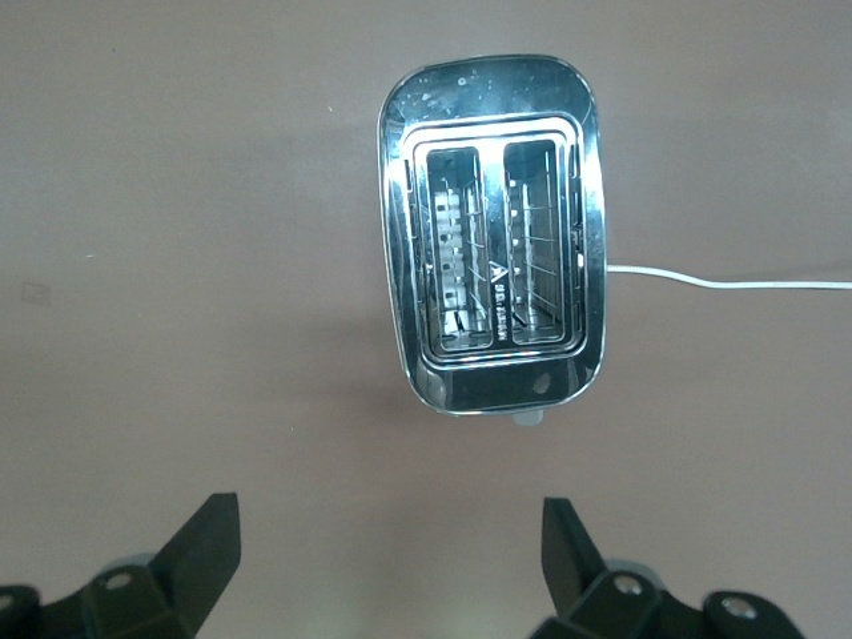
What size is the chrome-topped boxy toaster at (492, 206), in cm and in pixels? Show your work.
Actual span ≈ 24.5 cm
Endpoints: (482, 57), (506, 412)
Span in pixels = √((506 − 482)² + (412 − 57)²) = 356 px
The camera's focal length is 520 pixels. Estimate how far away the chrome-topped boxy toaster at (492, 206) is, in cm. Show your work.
Distance = focal length × actual span / span in pixels = 520 × 24.5 / 356 = 35.8 cm
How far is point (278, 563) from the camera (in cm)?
60.6
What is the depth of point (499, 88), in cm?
33.7
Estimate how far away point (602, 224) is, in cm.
35.8
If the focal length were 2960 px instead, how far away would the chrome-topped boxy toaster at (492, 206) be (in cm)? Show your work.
Distance = focal length × actual span / span in pixels = 2960 × 24.5 / 356 = 203.7 cm
